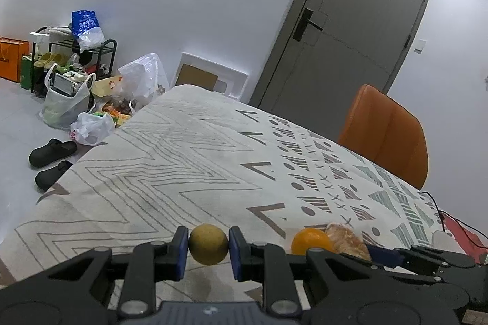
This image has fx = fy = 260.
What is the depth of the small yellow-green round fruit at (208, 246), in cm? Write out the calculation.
True size ~ 2.2 cm
Opposite edges: (208, 224), (208, 265)
Size in pixels = 265 - 224 = 41 px
Distance from the camera = focal length * true size / size in pixels = 260 * 2.2 / 41 = 14.0 cm
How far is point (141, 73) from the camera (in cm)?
140.5
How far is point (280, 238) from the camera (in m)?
0.22
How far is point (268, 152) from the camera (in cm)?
35.1
